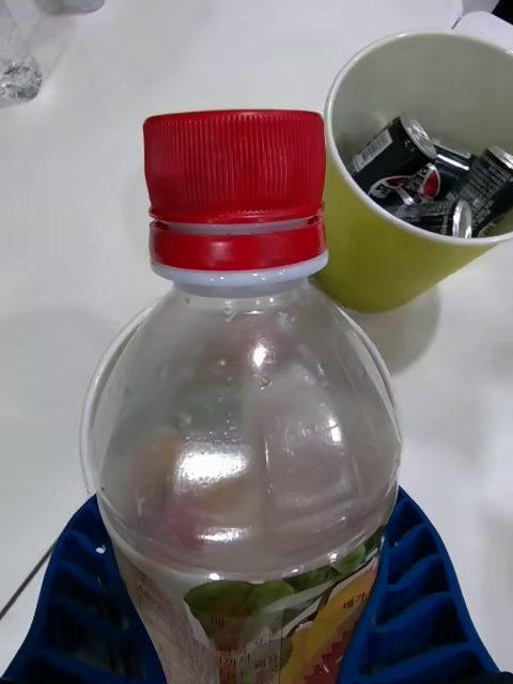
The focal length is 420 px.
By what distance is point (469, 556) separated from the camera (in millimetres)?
467

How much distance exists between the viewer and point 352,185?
32.4 centimetres

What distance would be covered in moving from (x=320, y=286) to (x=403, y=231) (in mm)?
207

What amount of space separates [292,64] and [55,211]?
15.88 inches

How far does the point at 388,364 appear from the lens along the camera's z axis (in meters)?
0.520

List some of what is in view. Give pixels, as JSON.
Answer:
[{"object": "bottle", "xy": [251, 428]}]

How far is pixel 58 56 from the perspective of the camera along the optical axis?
584mm

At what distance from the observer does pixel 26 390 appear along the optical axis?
1.505 ft

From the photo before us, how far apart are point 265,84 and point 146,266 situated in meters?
0.330

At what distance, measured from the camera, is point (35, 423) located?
451 millimetres

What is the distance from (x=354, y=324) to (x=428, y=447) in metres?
0.171

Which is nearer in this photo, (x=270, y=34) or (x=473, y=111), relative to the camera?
(x=473, y=111)

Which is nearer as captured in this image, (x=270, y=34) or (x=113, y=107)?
(x=113, y=107)

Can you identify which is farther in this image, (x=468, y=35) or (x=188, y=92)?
(x=188, y=92)

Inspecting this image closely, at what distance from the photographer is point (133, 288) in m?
0.497

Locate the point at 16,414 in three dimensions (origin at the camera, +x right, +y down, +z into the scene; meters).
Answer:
(-0.258, 0.076, 0.452)

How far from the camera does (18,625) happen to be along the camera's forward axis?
39.7 centimetres

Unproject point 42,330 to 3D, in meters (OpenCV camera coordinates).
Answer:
(-0.242, -0.015, 0.477)
